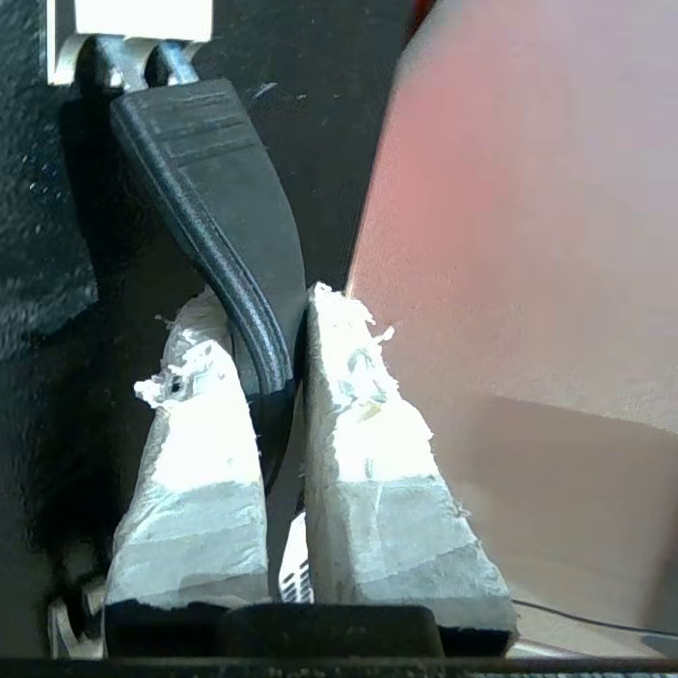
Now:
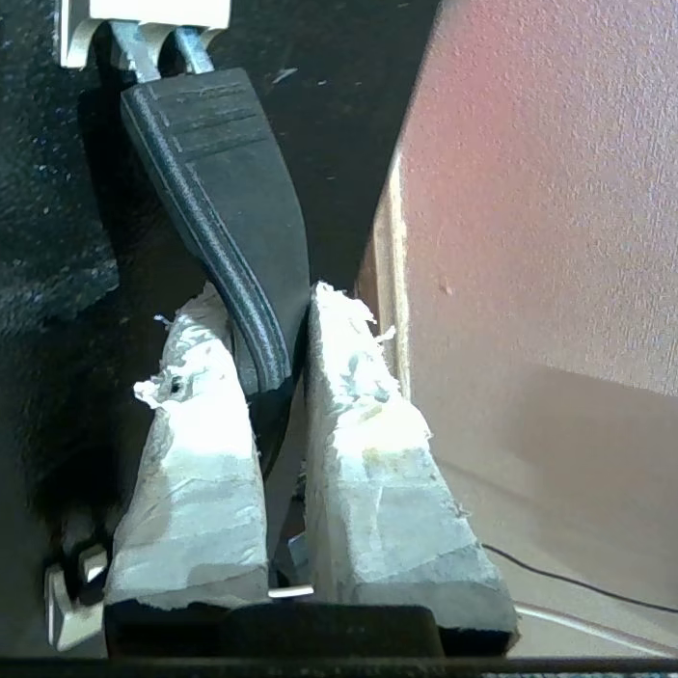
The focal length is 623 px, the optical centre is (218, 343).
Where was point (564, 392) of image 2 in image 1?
[516, 419]
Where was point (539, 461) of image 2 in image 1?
[493, 488]
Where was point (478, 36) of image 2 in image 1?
[419, 75]
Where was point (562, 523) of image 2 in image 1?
[519, 548]
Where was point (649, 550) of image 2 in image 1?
[605, 570]
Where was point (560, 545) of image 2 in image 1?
[518, 570]
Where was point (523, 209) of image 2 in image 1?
[469, 242]
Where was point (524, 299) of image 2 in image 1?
[472, 330]
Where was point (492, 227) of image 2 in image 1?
[438, 260]
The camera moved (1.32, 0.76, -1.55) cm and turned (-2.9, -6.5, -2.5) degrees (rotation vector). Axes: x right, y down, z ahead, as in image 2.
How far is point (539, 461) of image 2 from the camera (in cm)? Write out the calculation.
Same point in image 1: (493, 488)
Lens distortion: small
With the camera's turn undone = (493, 488) rotated by (2.9, 6.5, 2.5) degrees = (572, 477)
Disparity in x = 572 - 539 = 33 px
Pixels from centre = 572 - 218 = 354 px
Depth = (focal length * move right - pixels from centre * move ahead) / disparity = (623 * 1.32 - 354 * (-1.55)) / 33 = (822.36 - (-548.7)) / 33 = 1371.06 / 33 = 41.5 cm
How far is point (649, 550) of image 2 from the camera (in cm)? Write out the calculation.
Same point in image 1: (605, 570)
Lens distortion: too large to triangulate
Estimated depth ~ 37.5 cm
